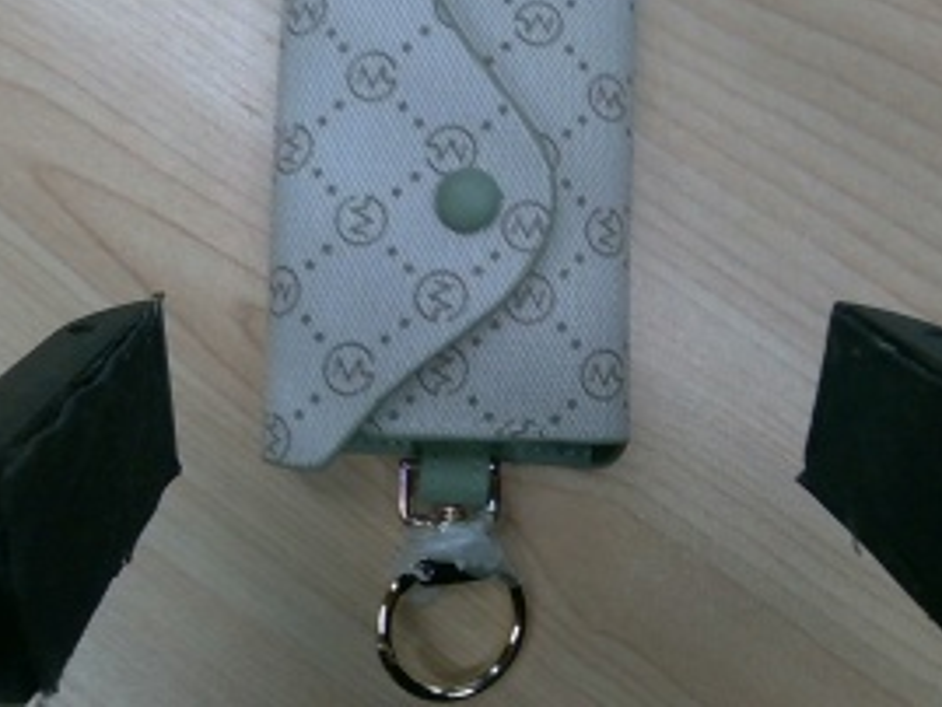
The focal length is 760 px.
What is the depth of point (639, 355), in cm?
14.7
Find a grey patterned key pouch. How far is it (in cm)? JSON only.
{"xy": [453, 271], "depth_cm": 12.2}
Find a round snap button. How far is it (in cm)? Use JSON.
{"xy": [467, 194], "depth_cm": 12.2}
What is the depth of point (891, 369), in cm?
7.9
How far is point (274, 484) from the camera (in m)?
0.144
